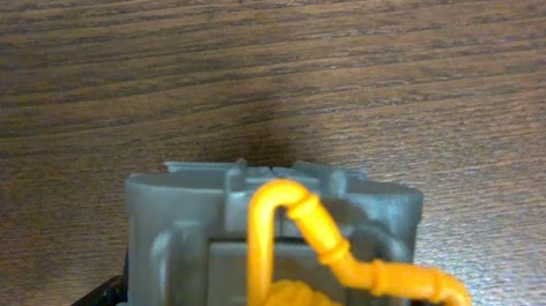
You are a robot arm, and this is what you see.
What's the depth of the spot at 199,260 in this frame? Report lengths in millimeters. 69 mm
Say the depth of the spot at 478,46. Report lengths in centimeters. 12.0 cm
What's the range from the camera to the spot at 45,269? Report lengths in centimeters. 11.3 cm
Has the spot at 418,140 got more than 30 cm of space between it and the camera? no
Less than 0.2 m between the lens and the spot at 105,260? yes
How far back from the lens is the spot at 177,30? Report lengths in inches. 4.5 in
